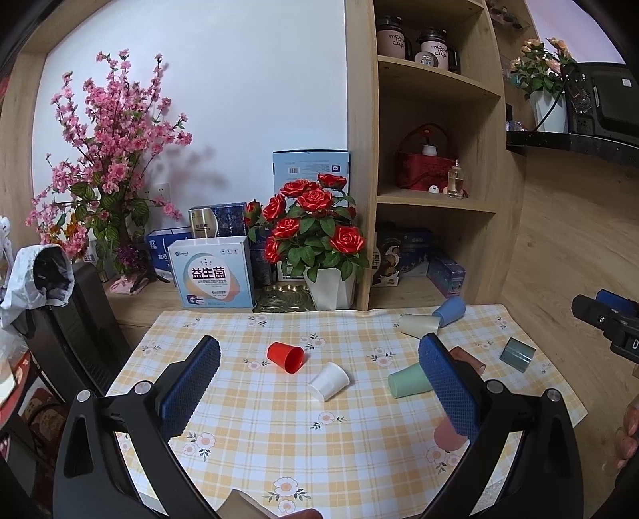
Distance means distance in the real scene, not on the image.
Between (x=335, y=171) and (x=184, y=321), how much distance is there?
0.708 meters

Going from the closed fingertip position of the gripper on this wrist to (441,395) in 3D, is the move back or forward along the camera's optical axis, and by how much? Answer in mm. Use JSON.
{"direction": "back", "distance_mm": 50}

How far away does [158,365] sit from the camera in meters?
0.490

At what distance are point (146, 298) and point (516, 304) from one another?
4.585ft

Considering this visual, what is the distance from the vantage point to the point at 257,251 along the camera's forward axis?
85.4 centimetres

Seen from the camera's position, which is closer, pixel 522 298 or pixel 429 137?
pixel 522 298

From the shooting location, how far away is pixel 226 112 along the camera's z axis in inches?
30.68

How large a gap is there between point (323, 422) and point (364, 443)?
8.9 centimetres

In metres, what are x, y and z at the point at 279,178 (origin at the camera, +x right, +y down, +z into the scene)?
(-0.134, -0.307, 0.826)

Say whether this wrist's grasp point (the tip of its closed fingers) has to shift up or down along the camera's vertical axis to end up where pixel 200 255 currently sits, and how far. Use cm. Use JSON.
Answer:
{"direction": "up", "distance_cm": 6.6}

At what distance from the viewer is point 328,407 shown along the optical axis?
1.408ft

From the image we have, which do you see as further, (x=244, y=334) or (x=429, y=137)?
(x=429, y=137)

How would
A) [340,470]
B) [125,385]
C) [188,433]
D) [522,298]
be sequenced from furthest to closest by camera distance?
[522,298] → [125,385] → [188,433] → [340,470]

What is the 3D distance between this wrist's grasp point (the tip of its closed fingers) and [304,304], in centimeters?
70.3

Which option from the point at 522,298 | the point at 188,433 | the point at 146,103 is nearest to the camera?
the point at 188,433

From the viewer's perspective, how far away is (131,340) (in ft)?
2.379

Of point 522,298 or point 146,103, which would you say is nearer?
point 522,298

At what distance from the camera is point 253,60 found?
2.261 ft

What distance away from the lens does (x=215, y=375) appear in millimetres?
494

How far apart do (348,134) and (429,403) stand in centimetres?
87.7

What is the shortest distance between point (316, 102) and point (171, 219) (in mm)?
785

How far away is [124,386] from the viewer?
405 mm

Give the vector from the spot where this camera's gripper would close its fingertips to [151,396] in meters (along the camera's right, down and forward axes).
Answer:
(-0.055, 0.009, -0.071)

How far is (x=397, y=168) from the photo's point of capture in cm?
79.9

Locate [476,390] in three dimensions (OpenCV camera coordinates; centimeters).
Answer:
(5.4, 4.3, 6.3)

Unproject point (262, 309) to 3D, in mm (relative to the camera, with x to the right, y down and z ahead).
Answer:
(-181, 146, 792)

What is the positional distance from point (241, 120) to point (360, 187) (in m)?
0.549
